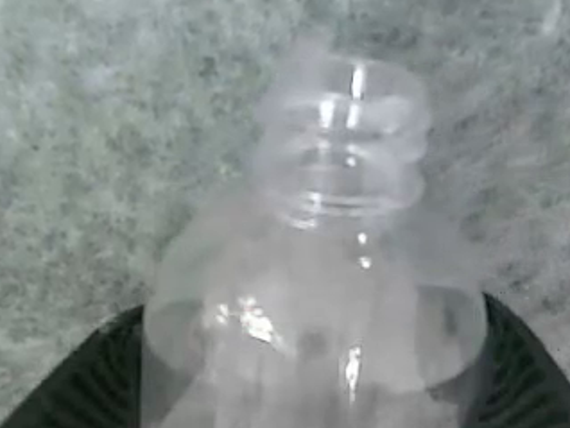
the point at (554, 101) camera depth (centimetres): 12.1
camera range to the point at (511, 15) (centimetres): 11.5
the point at (271, 65) distance from viewpoint (centimetres): 11.7
